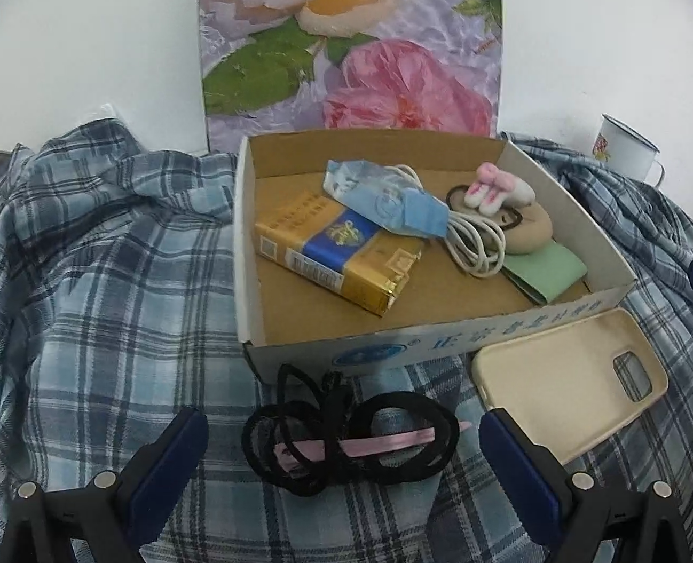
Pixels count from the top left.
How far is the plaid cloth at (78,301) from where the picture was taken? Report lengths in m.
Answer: Approximately 0.137 metres
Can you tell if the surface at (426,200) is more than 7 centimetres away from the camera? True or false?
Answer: True
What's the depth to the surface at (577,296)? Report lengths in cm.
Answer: Approximately 19.0 centimetres
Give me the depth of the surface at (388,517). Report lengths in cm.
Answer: Approximately 9.8 centimetres
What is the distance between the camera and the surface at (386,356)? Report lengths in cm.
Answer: Approximately 13.2 centimetres
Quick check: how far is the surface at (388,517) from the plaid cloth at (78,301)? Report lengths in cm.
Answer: Approximately 18.7 centimetres
